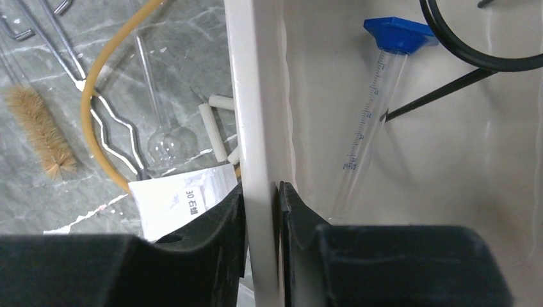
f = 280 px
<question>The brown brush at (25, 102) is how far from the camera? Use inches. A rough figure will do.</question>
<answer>about 10 inches</answer>
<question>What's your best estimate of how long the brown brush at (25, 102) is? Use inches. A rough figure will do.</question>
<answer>about 4 inches</answer>
